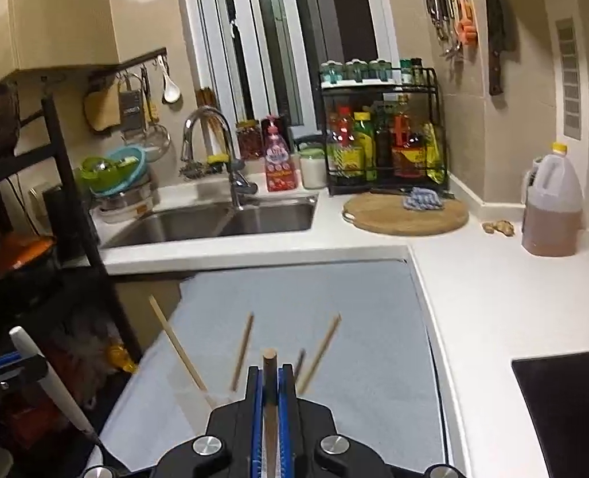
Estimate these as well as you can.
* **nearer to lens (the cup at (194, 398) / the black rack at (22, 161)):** cup
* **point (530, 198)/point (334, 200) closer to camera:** point (530, 198)
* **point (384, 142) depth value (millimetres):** 1157
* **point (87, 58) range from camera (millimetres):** 1014
